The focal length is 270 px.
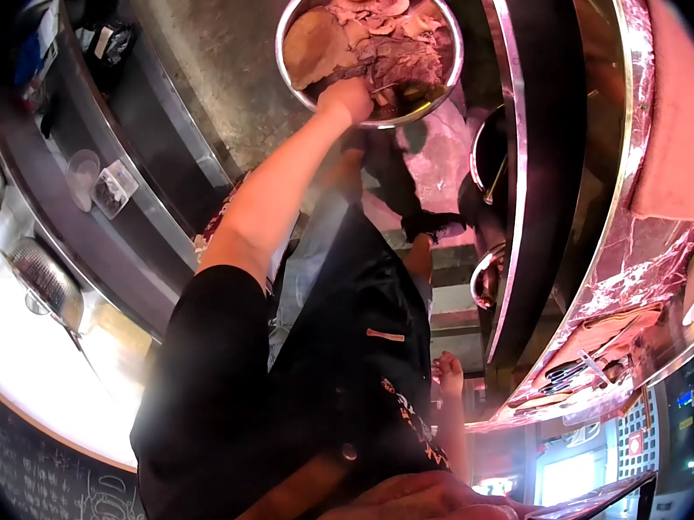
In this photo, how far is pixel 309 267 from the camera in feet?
1.648

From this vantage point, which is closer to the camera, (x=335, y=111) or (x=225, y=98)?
(x=335, y=111)

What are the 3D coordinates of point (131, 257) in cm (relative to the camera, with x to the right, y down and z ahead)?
(-81.9, -1.6, 78.1)

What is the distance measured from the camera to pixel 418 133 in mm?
885

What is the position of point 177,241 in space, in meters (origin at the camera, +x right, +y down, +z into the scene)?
(-0.552, -0.063, 0.748)

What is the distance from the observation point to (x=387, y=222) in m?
1.216

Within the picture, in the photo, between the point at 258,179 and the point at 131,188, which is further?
the point at 131,188

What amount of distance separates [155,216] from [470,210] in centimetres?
118.8

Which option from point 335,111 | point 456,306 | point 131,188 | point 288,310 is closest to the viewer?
point 335,111

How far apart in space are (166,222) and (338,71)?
0.668 m

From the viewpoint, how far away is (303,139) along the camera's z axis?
33.7 cm

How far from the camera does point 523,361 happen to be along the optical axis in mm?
442

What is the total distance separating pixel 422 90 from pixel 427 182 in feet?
1.768

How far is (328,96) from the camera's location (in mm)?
374

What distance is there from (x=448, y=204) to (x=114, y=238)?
4.467ft

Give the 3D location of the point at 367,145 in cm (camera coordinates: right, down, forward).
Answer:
(8.1, -44.0, 96.6)

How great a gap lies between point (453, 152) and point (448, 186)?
0.530ft

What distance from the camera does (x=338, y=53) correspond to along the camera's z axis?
0.440 metres

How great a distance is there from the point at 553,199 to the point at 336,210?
1.464 feet

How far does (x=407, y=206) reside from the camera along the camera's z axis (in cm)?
112.2

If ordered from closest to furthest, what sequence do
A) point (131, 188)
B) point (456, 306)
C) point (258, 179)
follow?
1. point (258, 179)
2. point (131, 188)
3. point (456, 306)

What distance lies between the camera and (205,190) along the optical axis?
3.336 ft
